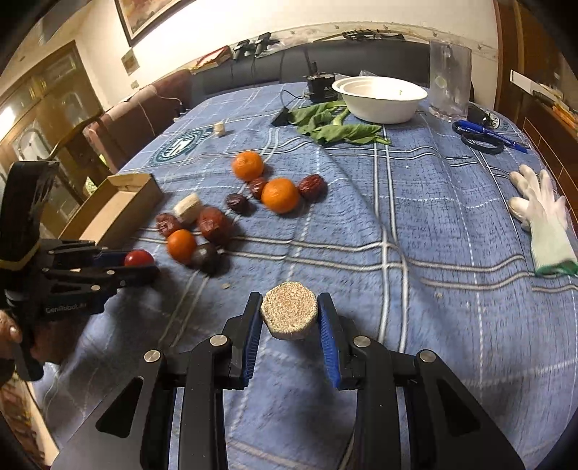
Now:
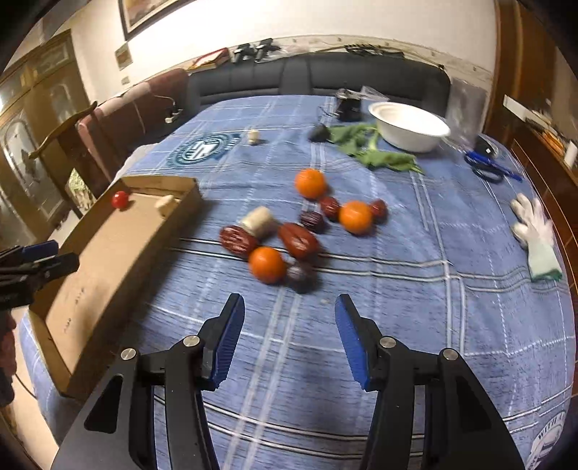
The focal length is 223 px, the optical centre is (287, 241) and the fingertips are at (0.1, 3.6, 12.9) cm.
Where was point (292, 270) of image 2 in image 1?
[198, 252]
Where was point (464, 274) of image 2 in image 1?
[422, 262]
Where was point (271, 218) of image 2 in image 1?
[198, 203]
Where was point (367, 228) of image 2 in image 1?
[291, 207]
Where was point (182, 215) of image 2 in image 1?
[141, 208]
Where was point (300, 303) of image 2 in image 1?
[204, 286]
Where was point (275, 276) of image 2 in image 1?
[185, 258]
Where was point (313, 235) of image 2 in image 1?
[231, 218]
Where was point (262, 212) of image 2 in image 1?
[191, 198]
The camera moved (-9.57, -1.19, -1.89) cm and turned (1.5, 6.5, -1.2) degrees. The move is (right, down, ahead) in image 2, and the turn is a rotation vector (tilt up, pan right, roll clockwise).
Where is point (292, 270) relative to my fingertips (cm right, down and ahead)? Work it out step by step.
Match in image 1: (198, 252)
Lens distortion: small
Without the rotation = (198, 252) rotated by (-1.5, -6.5, 1.2) degrees = (167, 256)
Disparity in x = 167 - 292 = -125 px
Pixels from centre = 167 - 287 = -120 px
Depth = (focal length * move right - pixels from centre * move ahead) / disparity = (223 * (-9.57) - (-120) * (-1.89)) / (-125) = (-2134.11 - 226.8) / (-125) = -2360.91 / (-125) = 18.9 cm
Right of the camera = (x - centre x) * depth / focal length = (292 - 287) * 18.9 / 223 = 0.4 cm
Down from the camera = (y - centre y) * depth / focal length = (270 - 241) * 18.9 / 223 = 2.5 cm
Offset = (right, down, depth) - fingertips = (0.4, 2.5, 18.9) - (0.1, 3.6, 12.9) = (0.3, -1.1, 6.0) cm
Between the fingers? no
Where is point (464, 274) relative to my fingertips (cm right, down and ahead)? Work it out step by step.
Match in image 1: (422, 262)
Lens distortion: too large to triangulate
Estimated depth ≈ 16.8 cm
Right of the camera ≈ 17.7 cm
Down from the camera ≈ 3.3 cm
Offset = (right, down, depth) - fingertips = (17.7, 3.3, 16.8) - (0.1, 3.6, 12.9) = (17.6, -0.3, 3.9) cm
Between the fingers? no
